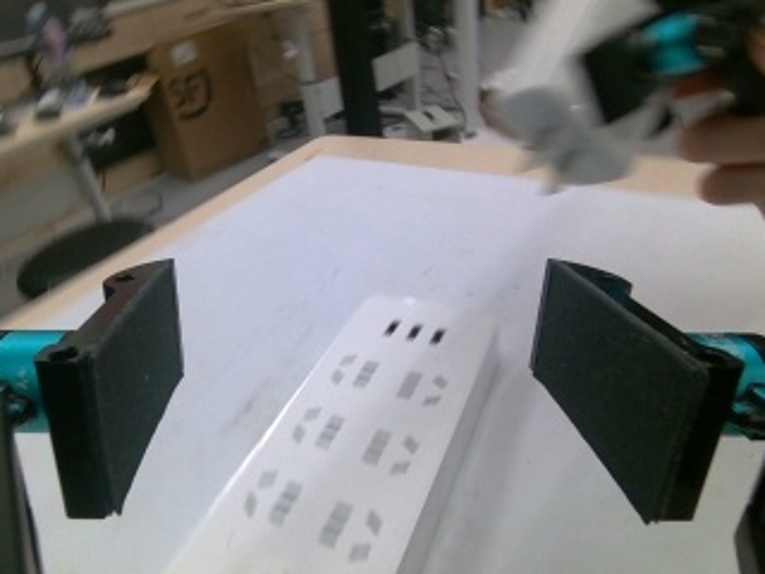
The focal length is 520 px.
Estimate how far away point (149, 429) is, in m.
0.09
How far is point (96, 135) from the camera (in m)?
1.81
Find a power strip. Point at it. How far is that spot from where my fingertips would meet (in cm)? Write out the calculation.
Where the fingertips would meet: pixel (355, 321), depth: about 11.4 cm
Power strip: pixel (331, 503), depth: about 22.1 cm
Ahead = object depth - fingertip depth = 22.1 - 11.4 = 10.7 cm
Right of the fingertips: about -0.1 cm
Down from the fingertips: about 8.5 cm
Total distance = sqrt(ahead^2 + right^2 + down^2) = sqrt(10.7^2 + (-0.1)^2 + 8.5^2) = 13.7 cm
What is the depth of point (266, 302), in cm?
41.0
